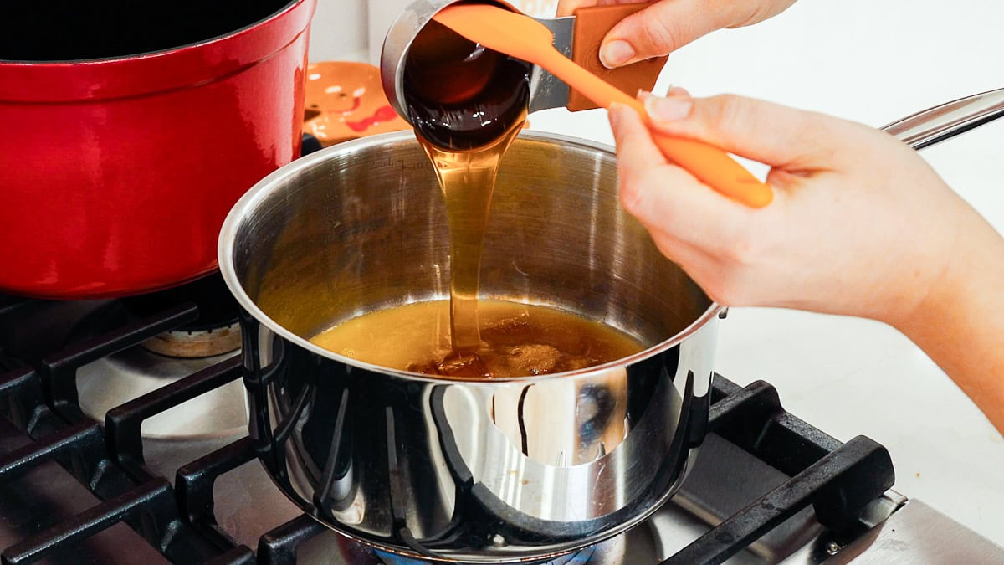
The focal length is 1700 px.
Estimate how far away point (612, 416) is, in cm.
57.5
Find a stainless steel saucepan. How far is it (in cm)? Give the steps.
Position in the image: (465, 426)
Opposite edges: (220, 258), (698, 443)
Size in pixels = sqrt((698 - 220)^2 + (443 - 258)^2) = 513 px
True size ≈ 18.0 cm
Distance = focal length * true size / size in pixels = 1700 * 18.0 / 513 = 59.6 cm
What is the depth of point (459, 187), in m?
0.71
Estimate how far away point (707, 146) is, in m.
0.56
